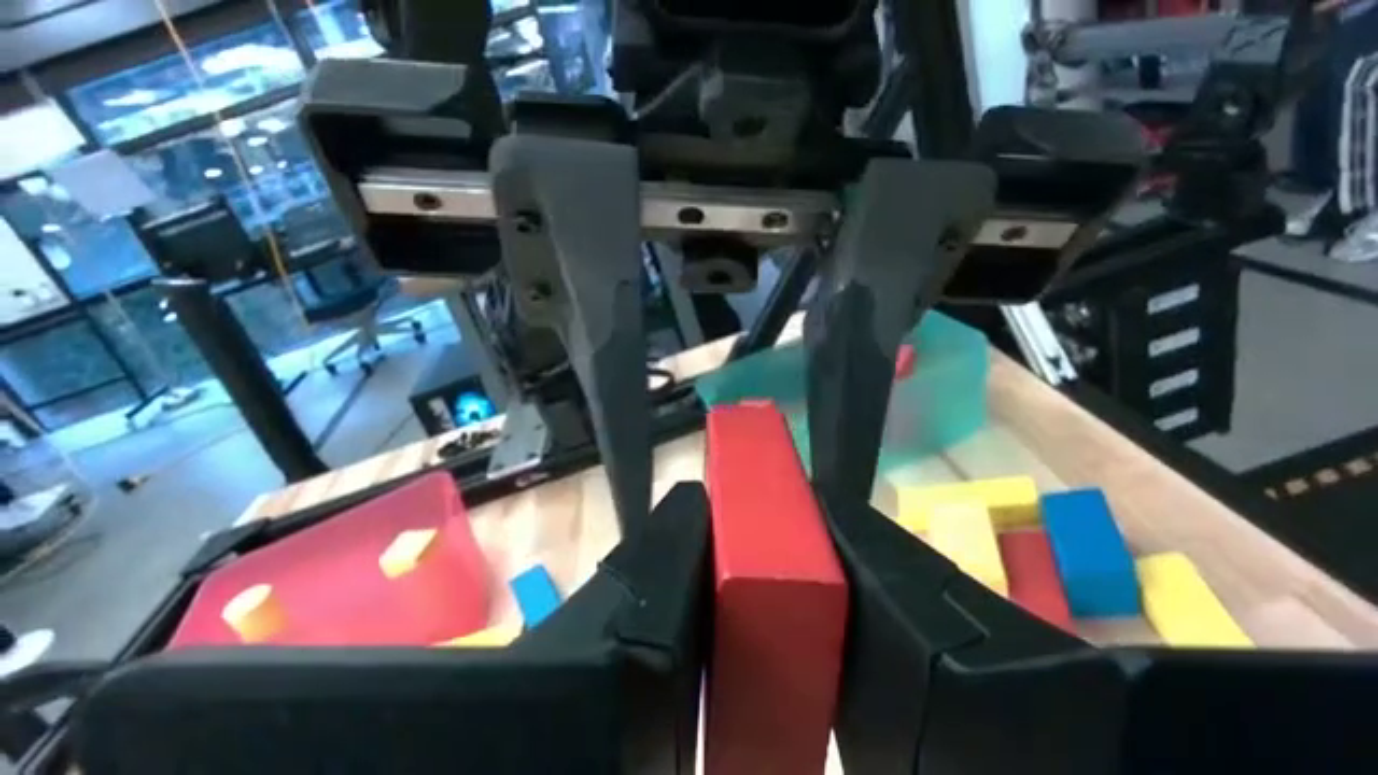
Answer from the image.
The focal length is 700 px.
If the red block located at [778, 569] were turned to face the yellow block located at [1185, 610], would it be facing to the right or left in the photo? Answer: Right
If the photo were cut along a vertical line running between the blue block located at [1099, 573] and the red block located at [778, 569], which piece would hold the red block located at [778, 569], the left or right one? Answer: Left
